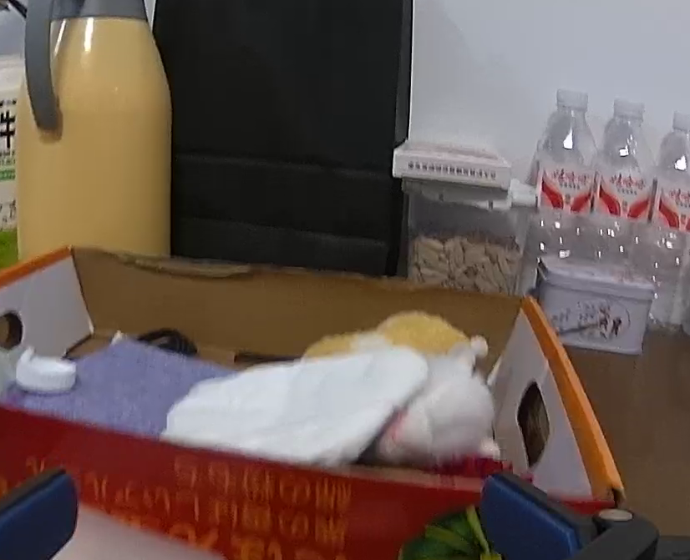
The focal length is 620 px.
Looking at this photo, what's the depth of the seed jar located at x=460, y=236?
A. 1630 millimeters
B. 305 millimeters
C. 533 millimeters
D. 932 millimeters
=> C.
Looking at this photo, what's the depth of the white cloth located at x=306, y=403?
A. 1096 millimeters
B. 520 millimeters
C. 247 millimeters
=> C.
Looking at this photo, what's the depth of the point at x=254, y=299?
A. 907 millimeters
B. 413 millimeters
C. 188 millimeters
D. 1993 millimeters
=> B.
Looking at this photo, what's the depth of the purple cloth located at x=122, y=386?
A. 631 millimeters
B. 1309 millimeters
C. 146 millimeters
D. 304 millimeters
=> D.
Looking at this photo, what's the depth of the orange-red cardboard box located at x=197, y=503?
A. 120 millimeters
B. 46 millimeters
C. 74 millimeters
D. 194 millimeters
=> D.
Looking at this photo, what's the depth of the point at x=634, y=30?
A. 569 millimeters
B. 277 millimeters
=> A.
